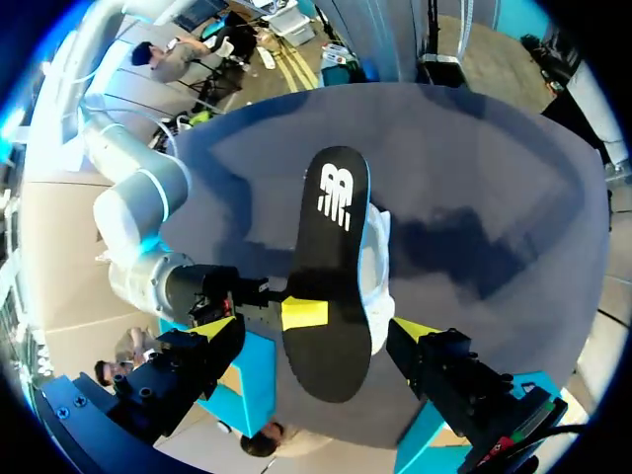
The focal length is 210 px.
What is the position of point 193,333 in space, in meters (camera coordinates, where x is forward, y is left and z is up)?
(0.074, 0.053, -0.040)

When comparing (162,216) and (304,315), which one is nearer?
(304,315)

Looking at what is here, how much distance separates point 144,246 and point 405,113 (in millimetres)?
520

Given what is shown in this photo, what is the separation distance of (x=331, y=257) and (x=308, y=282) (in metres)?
0.031

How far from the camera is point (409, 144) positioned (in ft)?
1.148

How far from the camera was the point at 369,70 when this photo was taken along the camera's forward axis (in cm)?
61.3

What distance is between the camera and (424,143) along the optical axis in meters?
0.338

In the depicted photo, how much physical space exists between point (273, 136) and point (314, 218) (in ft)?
1.274

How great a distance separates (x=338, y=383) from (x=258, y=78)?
2.131m

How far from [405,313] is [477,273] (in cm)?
16.6

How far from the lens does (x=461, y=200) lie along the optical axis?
1.039ft

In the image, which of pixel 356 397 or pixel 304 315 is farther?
pixel 356 397

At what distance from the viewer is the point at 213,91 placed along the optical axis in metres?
1.550

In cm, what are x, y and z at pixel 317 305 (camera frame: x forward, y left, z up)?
(17.5, -0.3, -5.5)

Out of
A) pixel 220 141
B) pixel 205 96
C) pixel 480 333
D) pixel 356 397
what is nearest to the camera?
pixel 480 333

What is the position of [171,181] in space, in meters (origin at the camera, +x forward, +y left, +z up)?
(0.240, 0.205, 0.087)

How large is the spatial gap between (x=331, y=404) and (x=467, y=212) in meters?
0.553

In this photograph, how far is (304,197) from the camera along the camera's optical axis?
186mm

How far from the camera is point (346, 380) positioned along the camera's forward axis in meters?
0.172

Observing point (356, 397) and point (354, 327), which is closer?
point (354, 327)

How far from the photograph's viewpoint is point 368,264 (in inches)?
12.29

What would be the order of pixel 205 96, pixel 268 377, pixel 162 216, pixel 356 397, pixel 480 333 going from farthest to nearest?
pixel 205 96 → pixel 268 377 → pixel 356 397 → pixel 480 333 → pixel 162 216

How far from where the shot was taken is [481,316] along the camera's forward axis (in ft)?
0.982
